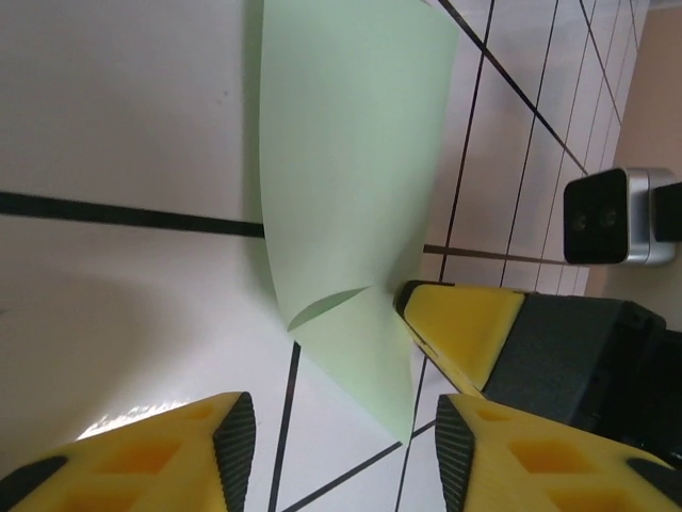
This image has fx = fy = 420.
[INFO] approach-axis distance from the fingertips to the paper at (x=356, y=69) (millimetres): 80
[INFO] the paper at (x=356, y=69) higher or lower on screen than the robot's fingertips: higher
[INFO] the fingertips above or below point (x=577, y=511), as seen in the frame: above
